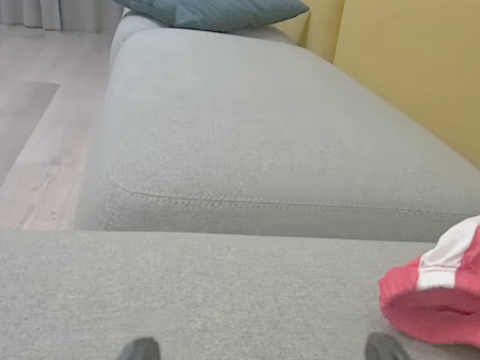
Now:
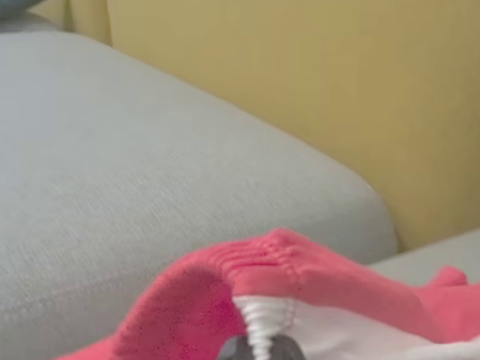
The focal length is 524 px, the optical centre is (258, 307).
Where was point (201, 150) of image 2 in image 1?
[377, 141]
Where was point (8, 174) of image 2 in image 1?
[230, 122]
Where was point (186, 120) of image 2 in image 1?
[373, 121]
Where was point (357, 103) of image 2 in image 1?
out of view
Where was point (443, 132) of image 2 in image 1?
out of view
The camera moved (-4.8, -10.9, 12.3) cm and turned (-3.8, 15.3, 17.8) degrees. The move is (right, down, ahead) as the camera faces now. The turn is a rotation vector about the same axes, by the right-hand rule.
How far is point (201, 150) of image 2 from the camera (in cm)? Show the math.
In image 1: (377, 141)
Lens distortion: small
With the camera's turn undone = (377, 141) rotated by (3.8, -15.3, -17.8) degrees = (176, 97)
Disparity in y = 97 - 150 = -53 px
Pixels from centre = 97 - 307 = -210 px
Depth = (focal length * move down - pixels from centre * move ahead) / disparity = (524 * (-10.9) - (-210) * 12.3) / (-53) = (-5711.6 - (-2583)) / (-53) = -3128.6 / (-53) = 59.0 cm
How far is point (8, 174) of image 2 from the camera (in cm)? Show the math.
In image 1: (230, 122)
Lens distortion: small
With the camera's turn undone = (230, 122) rotated by (3.8, -15.3, -17.8) degrees = (16, 110)
Disparity in y = 110 - 174 = -64 px
Pixels from centre = 110 - 307 = -197 px
Depth = (focal length * move down - pixels from centre * move ahead) / disparity = (524 * (-10.9) - (-197) * 12.3) / (-64) = (-5711.6 - (-2423.1)) / (-64) = -3288.5 / (-64) = 51.4 cm
